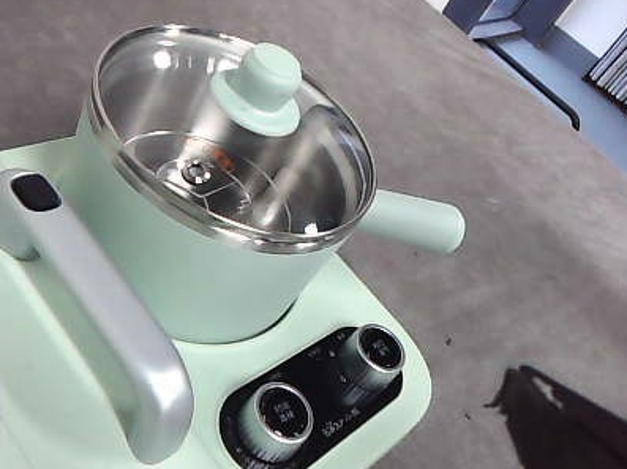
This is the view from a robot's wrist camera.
[request] Given the wrist camera frame, should the end effector be moved up or down to point directly at the knob at (277, 417)?
[reply] down
[request] Is the fingertip distance to the lid shorter than 50 centimetres? Reply YES or NO.
[reply] YES
[request] How far is the knob at (277, 417) from where the picture was taken in centimetres? Leave out the unit.
[reply] 34.9
[request] What's the sideways correction so the jaws line up with the knob at (277, 417) in centimetres? Leave out the unit. Positive means left.
[reply] -1.1
